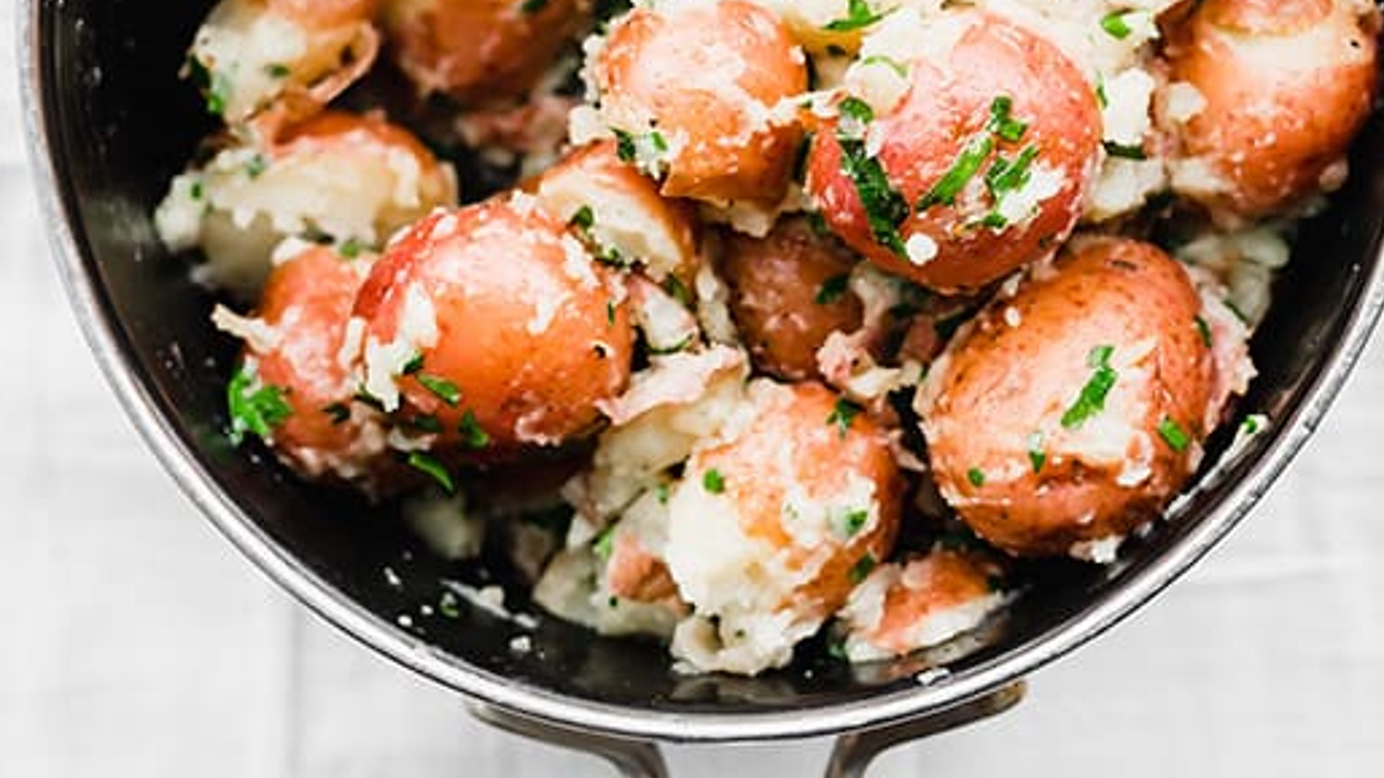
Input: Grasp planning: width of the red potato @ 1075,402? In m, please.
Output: 0.044 m.
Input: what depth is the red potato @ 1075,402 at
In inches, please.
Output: 23.3 in.
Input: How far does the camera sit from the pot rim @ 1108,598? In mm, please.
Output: 589 mm.
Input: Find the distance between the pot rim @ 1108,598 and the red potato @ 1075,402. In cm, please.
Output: 3.2 cm.
